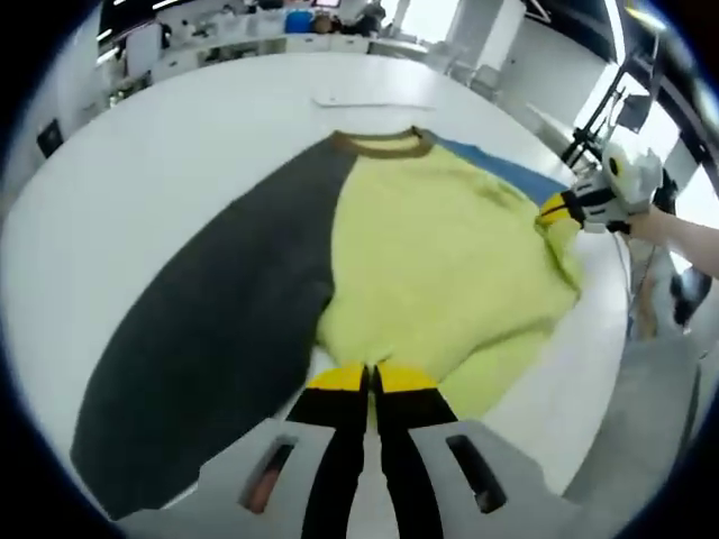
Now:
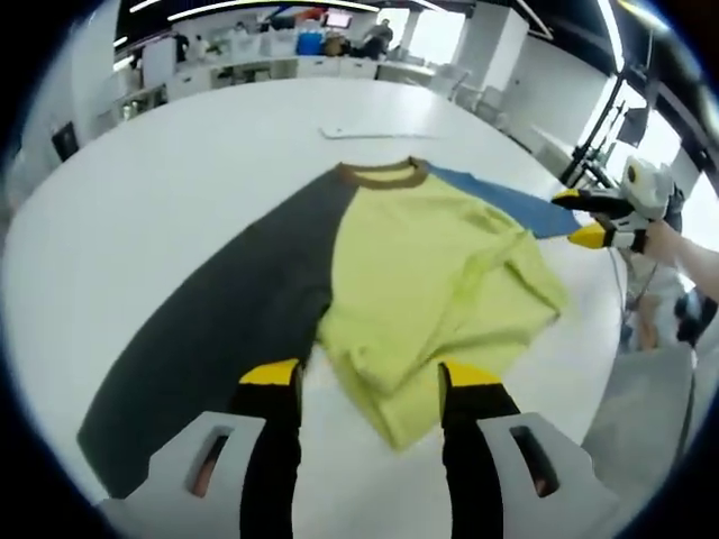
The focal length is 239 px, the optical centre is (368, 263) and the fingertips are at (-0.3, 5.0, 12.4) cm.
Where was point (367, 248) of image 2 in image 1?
[372, 224]
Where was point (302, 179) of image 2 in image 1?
[294, 148]
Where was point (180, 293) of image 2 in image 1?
[162, 277]
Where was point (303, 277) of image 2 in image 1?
[300, 259]
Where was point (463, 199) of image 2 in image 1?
[473, 172]
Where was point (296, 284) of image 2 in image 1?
[291, 266]
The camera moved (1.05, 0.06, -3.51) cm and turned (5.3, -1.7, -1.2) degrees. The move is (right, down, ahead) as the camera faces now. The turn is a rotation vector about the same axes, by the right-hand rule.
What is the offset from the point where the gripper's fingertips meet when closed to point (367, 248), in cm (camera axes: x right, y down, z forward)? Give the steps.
Match in image 1: (372, 224)
Lens distortion: small
With the camera's turn undone = (372, 224) rotated by (-5.3, 1.7, 1.2) degrees = (380, 247)
Disparity in x = 380 - 367 = 13 px
Pixels from centre = 380 - 368 = 12 px
Depth = (focal length · move right - pixels from centre · move ahead) / disparity = (239 · 1.05 - 12 · (-3.51)) / 13 = (250.95 - (-42.12)) / 13 = 293.07 / 13 = 22.5 cm
Right of the camera = (x - centre x) · depth / focal length = (367 - 368) · 22.5 / 239 = -0.1 cm
Down from the camera = (y - centre y) · depth / focal length = (248 - 263) · 22.5 / 239 = -1.4 cm
From the fingertips = (right, down, depth) - fingertips = (-0.1, -1.4, 22.5) - (-0.3, 5.0, 12.4) = (0.2, -6.4, 10.1) cm
Would the fingertips close on that exact spot? no
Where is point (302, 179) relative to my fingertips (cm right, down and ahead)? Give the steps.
Match in image 1: (294, 148)
Lens distortion: too large to triangulate
Depth ≈ 27.9 cm
Right of the camera ≈ -8.3 cm
Down from the camera ≈ -10.6 cm
From the fingertips = (right, down, depth) - fingertips = (-8.3, -10.6, 27.9) - (-0.3, 5.0, 12.4) = (-8.0, -15.6, 15.5) cm
Would the fingertips close on that exact spot? no
